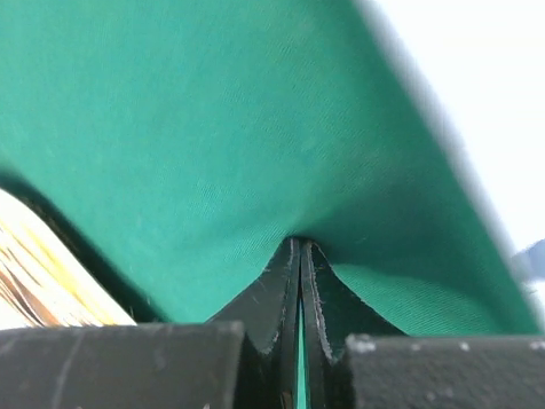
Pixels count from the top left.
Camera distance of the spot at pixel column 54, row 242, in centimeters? approx. 23.5cm
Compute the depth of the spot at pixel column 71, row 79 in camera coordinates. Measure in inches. approx. 6.2in
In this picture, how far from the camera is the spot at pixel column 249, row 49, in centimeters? approx. 11.4cm
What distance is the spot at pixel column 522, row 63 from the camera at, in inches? approx. 3.3in
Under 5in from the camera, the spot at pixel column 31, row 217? nope
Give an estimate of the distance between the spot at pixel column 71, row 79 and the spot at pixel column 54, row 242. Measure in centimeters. approx. 10.7cm
